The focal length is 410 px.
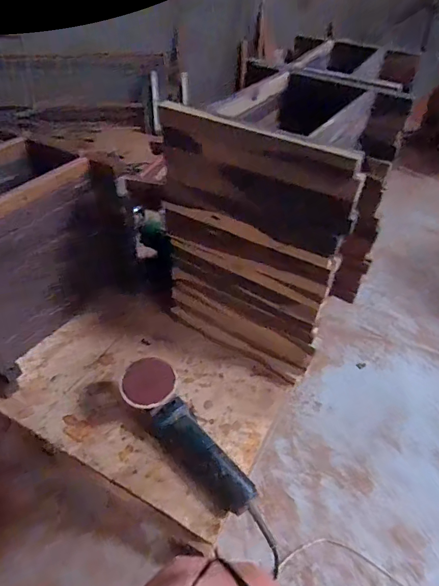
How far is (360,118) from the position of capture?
2.346 ft

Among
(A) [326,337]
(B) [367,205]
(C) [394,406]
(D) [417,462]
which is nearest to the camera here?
(B) [367,205]

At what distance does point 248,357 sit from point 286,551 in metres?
0.73

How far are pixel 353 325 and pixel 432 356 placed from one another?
1.147ft

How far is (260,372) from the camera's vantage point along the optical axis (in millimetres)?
864

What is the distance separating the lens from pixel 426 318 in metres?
1.97

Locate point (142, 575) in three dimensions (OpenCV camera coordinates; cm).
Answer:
(-21.8, 80.2, 116.0)

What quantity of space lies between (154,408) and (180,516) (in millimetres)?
172

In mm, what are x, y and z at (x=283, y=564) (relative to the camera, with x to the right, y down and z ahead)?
(186, 786, 1181)

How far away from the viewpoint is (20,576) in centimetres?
114.4

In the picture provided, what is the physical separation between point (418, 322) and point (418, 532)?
0.94 meters

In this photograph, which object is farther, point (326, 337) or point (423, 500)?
point (326, 337)

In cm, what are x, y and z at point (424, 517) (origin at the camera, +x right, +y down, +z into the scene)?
(64.9, 71.0, 129.3)

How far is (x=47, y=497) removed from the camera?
1.26 metres

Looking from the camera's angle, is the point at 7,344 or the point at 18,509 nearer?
the point at 7,344

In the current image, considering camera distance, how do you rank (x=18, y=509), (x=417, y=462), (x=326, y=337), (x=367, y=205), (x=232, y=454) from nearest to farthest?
(x=232, y=454), (x=367, y=205), (x=18, y=509), (x=417, y=462), (x=326, y=337)

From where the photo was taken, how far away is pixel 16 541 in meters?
1.19

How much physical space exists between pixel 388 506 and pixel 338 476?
0.17 m

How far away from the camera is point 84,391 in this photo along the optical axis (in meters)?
0.79

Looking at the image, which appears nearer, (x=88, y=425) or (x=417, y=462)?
(x=88, y=425)

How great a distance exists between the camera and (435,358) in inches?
69.53

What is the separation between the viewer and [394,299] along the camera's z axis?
6.481ft

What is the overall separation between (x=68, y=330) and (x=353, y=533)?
1060 mm
